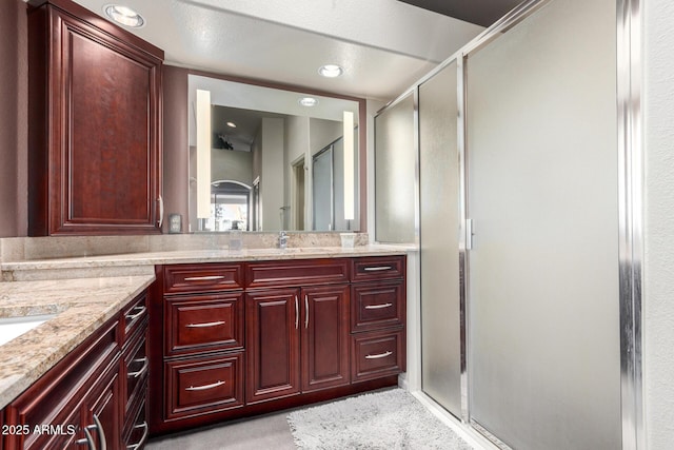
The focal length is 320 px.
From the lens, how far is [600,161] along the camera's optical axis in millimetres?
1130

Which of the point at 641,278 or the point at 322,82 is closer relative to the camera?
the point at 641,278

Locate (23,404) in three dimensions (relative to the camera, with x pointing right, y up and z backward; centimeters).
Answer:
(-55, -31, -56)

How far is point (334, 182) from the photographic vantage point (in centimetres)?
272

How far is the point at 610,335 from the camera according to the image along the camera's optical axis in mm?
1100

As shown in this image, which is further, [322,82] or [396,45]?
[322,82]

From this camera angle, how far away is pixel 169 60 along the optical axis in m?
2.20

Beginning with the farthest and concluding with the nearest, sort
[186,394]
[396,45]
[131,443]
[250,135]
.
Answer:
[250,135] → [396,45] → [186,394] → [131,443]

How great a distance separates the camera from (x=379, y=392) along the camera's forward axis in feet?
7.23

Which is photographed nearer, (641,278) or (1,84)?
(641,278)

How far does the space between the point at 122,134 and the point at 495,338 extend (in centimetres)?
229

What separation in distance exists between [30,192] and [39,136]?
0.28m

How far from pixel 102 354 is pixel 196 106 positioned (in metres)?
1.84

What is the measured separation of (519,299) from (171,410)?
71.9 inches

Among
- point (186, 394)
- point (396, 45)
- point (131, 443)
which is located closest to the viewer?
point (131, 443)

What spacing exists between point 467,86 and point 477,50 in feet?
0.59

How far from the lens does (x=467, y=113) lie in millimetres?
1773

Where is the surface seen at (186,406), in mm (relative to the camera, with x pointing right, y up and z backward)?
(-799, -964, -1707)

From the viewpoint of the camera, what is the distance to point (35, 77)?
156 cm

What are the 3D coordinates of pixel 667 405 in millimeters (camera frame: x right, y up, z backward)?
(817, -446, -794)

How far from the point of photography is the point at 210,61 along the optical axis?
2197mm

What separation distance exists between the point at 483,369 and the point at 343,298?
2.87 feet

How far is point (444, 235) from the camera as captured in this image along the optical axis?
6.42 feet
